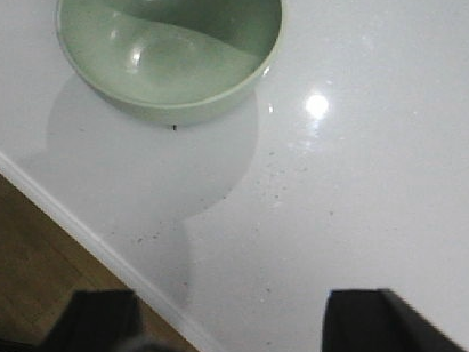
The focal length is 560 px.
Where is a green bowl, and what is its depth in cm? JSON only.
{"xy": [176, 52], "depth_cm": 37.5}
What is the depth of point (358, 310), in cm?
10.0
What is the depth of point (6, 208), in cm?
107.7
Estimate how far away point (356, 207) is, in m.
0.340
